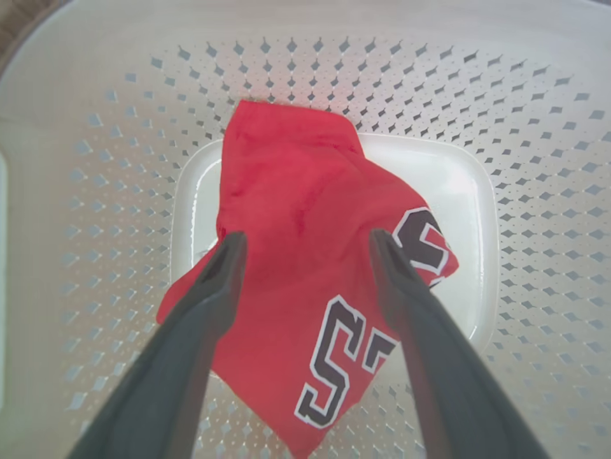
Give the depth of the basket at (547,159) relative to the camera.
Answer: The depth is 18.7 centimetres.
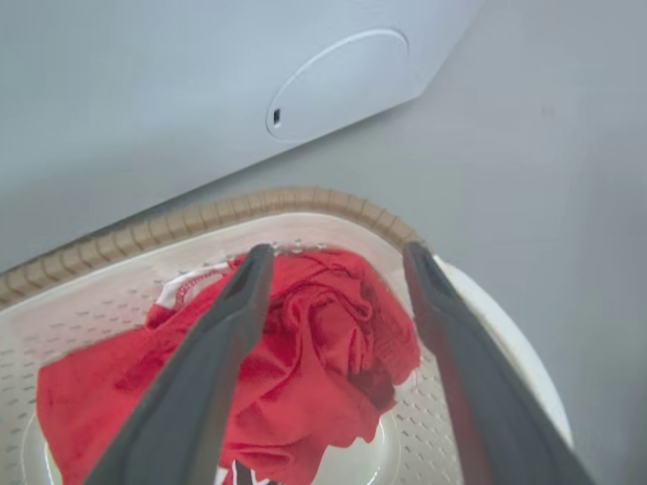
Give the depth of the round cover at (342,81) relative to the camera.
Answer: The depth is 22.6 centimetres.
